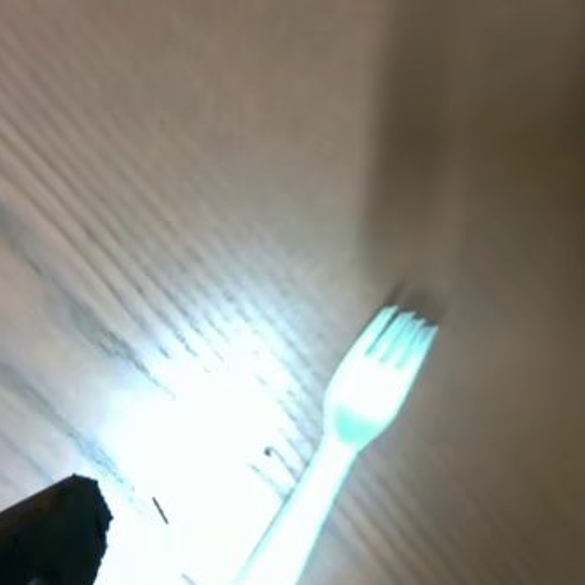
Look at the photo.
> how far is the white fork in front of gripper along the direction its pointing
1) 20.7 cm 2) 10.8 cm
2) 10.8 cm
